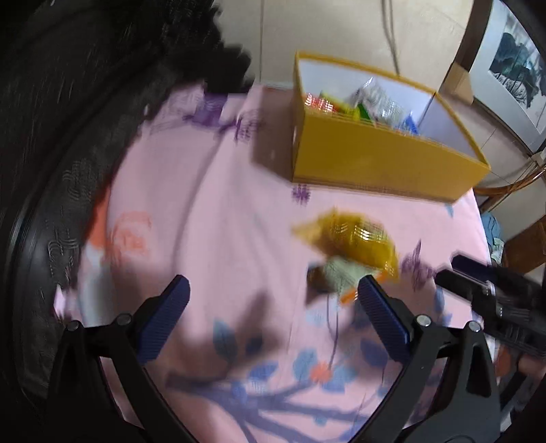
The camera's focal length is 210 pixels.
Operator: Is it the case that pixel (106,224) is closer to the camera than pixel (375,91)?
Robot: Yes
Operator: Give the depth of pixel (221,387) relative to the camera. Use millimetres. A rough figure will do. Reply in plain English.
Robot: The distance between the lens and pixel (221,387) is 166 mm.
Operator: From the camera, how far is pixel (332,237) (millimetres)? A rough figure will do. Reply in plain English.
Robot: Seen from the camera, pixel (332,237) lies at a depth of 233 mm.
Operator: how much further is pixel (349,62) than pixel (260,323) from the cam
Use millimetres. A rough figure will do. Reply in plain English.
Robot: The front-to-back separation from pixel (260,323) back to pixel (349,62) is 90 mm.
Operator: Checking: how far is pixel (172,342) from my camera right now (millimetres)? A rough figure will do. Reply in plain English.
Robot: From where the picture was taken, pixel (172,342) is about 183 mm away.
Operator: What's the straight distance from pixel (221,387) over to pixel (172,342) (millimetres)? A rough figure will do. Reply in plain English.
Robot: The 3D distance between pixel (221,387) and pixel (172,342) comes to 74 mm.
